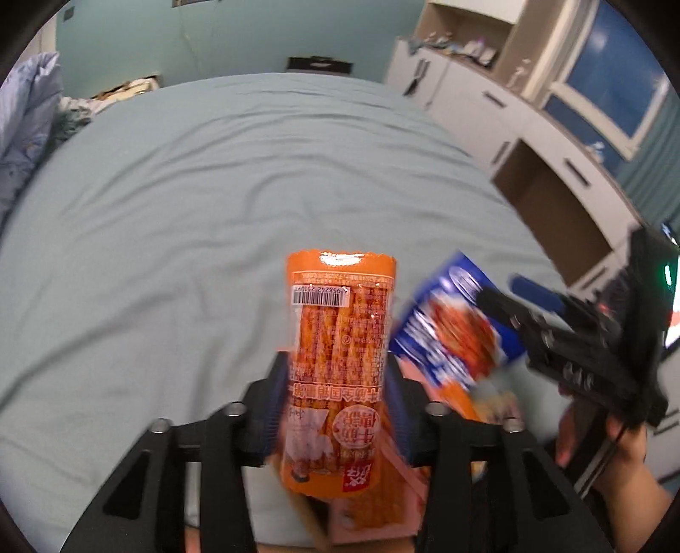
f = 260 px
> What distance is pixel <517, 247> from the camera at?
41.5 centimeters
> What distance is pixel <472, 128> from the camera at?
100.2 centimeters
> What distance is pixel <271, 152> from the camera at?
38.0 centimeters
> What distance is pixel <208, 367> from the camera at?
20.9 centimeters
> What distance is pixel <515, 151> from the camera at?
86.8 centimeters
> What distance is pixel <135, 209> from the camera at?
26.8 centimeters
